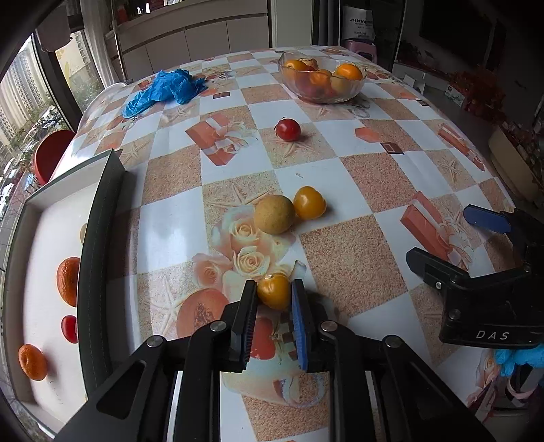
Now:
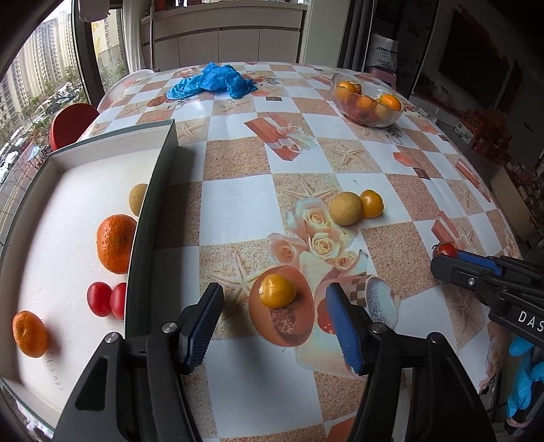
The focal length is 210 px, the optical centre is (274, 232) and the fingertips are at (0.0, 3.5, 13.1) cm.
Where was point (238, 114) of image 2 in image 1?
[181, 122]
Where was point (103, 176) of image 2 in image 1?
[68, 212]
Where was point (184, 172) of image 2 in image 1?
[127, 199]
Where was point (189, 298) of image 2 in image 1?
[131, 324]
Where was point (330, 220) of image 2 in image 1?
[259, 230]
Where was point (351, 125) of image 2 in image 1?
[305, 106]
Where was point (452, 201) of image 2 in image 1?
[434, 177]
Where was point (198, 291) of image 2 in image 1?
[138, 317]
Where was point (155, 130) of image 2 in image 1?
[99, 162]
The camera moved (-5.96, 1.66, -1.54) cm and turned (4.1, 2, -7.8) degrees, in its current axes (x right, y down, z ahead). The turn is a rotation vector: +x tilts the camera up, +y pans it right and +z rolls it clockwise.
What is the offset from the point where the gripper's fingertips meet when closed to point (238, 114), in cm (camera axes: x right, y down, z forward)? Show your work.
Match in image 1: (181, 122)
Lens distortion: too large to triangulate
Depth ≈ 24.6 cm
Right of the camera ≈ -4.8 cm
Down from the camera ≈ -15.8 cm
Offset = (right, down, depth) − fingertips = (-4.8, -15.8, 24.6) − (0.0, 3.5, 13.1) = (-4.8, -19.3, 11.5) cm
Between the fingers? no
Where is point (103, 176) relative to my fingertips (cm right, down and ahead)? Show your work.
Match in image 1: (68, 212)
Lens distortion: too large to triangulate
Depth ≈ 16.7 cm
Right of the camera ≈ -18.7 cm
Down from the camera ≈ -6.2 cm
Offset = (right, down, depth) − fingertips = (-18.7, -6.2, 16.7) − (0.0, 3.5, 13.1) = (-18.7, -9.7, 3.6) cm
Between the fingers? no
